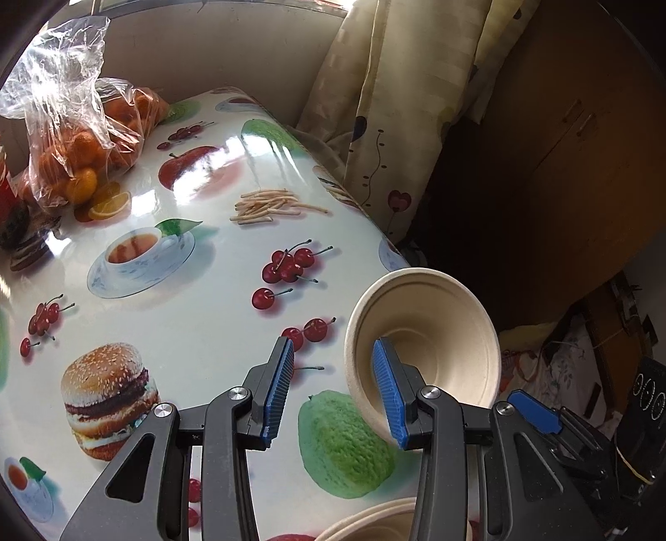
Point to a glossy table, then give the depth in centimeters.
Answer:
[200,332], 16.7 centimeters

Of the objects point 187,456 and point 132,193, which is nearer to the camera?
point 187,456

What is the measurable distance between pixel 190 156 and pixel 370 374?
0.299 metres

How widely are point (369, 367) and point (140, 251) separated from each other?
21.3 centimetres

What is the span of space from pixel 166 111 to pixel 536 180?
877 millimetres

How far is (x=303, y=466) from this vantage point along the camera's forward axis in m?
0.142

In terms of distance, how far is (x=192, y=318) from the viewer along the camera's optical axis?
17.0cm

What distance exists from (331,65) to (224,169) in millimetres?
375

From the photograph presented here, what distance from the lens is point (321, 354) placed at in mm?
188

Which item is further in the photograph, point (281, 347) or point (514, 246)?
point (514, 246)

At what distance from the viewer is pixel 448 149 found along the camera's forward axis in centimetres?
69.4

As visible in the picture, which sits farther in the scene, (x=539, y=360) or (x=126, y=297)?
(x=539, y=360)

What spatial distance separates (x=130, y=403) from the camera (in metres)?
0.121

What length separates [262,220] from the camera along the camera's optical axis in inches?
9.04

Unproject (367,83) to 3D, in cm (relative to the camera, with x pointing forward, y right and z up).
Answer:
(28.9, 5.3, 28.5)

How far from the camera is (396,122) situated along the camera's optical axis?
32.9 cm

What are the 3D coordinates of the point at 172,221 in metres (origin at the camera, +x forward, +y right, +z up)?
(0.202, -0.148, 0.054)

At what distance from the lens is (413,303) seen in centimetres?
19.4
